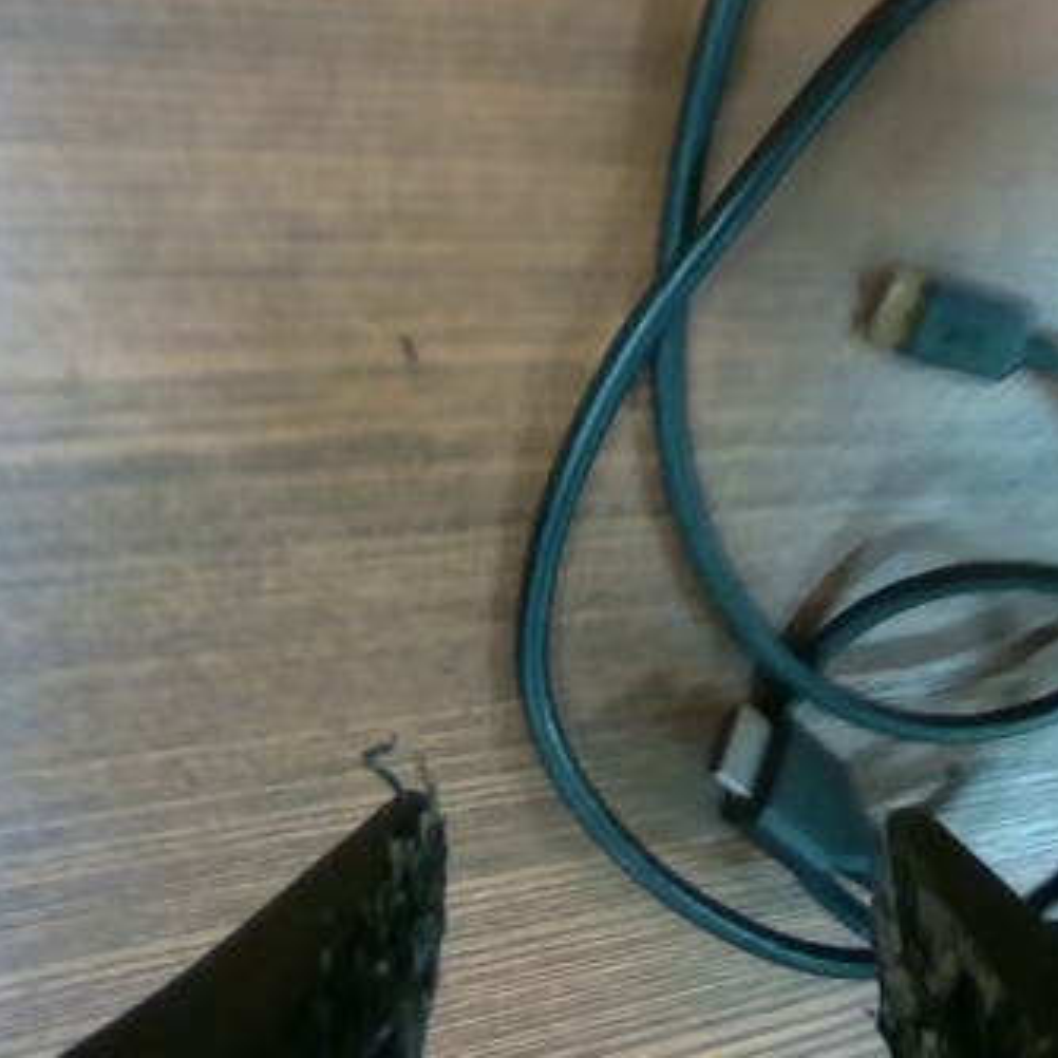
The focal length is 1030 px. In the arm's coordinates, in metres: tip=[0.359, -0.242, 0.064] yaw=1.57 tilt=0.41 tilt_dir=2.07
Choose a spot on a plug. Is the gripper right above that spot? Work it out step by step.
Plug: pixel (945, 318)
Spot straight below the gripper: (495, 583)
Offset right in the image ≈ 0.076 m
Offset up in the image ≈ 0.041 m
Image right, in the arm's axes = (cos(yaw), sin(yaw)) = (cos(1.57), sin(1.57)) = (0.001, 1.000)
Image up, in the arm's axes = (-sin(yaw), cos(yaw)) = (-1.000, 0.001)
Move = offset right × image right + offset up × image up = 0.076 × (0.001, 1.000) + 0.041 × (-1.000, 0.001) = (-0.041, 0.076) m
Goal = tip + move = (0.359, -0.242) + (-0.041, 0.076) = (0.318, -0.166) m
Distance to move = √((-0.041)² + 0.076²) = 0.086 m
Lined up (within 0.02 m)? 0.086 ≥ 0.02, so no
